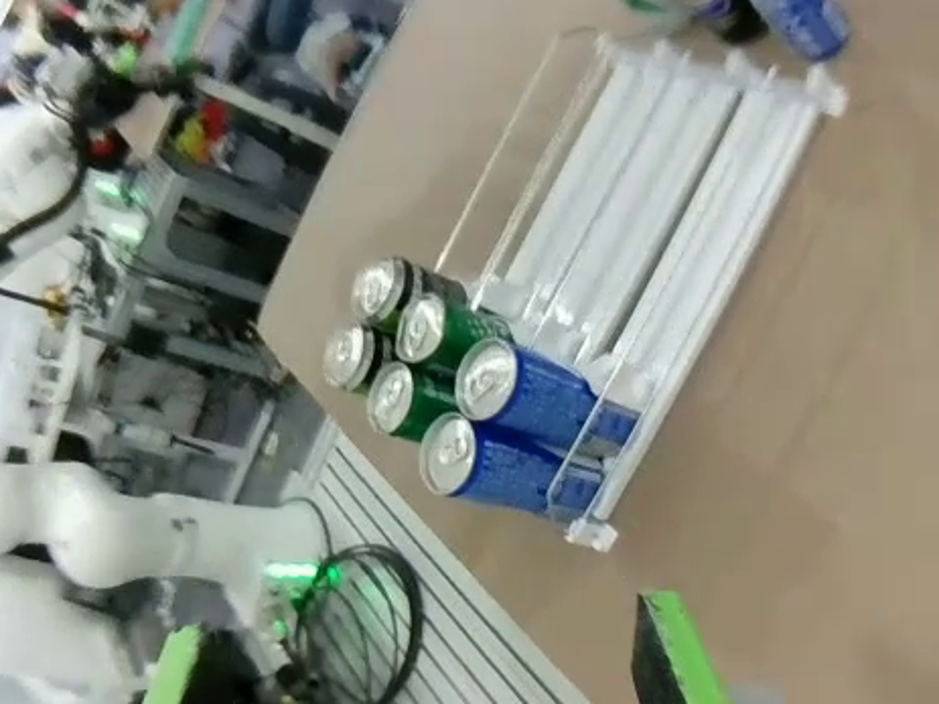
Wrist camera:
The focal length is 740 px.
Splitting the image down the middle and listing items per half, on which half's list, right or left, does the rack seen at [629, 240] not appear?
=> Left.
Suppose the image is cut in two down the middle and only the left piece is saved. Is the part of the rack seen at [629, 240] in the saved piece?
=> No.
